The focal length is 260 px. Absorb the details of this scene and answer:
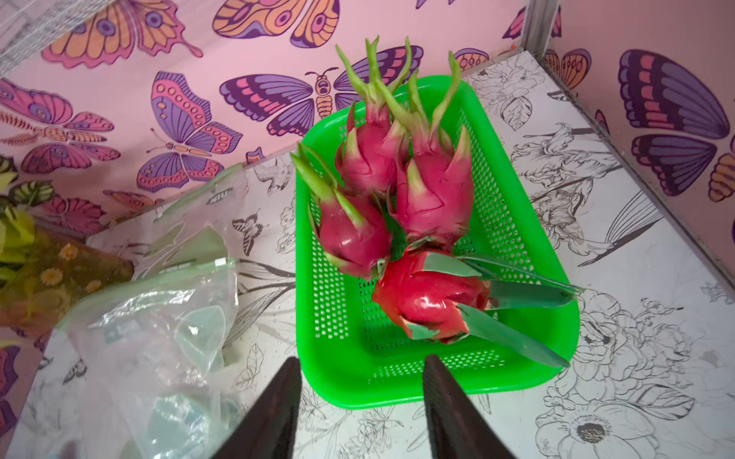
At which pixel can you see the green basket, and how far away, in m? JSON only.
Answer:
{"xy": [398, 384], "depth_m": 0.242}

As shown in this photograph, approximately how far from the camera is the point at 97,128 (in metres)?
0.497

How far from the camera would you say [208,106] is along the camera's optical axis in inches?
19.76

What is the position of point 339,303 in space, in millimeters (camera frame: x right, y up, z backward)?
(-28, -96, -337)

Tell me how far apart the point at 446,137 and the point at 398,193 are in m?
0.091

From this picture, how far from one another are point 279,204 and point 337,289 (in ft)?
0.815

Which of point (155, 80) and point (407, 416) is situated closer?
point (407, 416)

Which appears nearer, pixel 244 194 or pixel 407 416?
pixel 407 416

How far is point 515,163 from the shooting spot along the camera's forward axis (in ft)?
1.265

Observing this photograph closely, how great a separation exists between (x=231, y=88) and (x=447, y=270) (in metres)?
0.488

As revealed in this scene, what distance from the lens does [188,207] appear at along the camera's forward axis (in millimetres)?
601

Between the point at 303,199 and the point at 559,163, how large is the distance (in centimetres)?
36.5

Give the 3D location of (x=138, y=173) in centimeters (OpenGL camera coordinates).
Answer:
(-51.7, 11.2, -59.9)

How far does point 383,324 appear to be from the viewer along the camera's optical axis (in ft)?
1.139

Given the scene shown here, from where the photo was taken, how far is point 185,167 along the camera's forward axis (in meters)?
0.607

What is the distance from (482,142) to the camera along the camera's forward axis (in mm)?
316

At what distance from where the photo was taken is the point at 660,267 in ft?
0.930

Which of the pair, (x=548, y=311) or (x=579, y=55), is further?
(x=579, y=55)
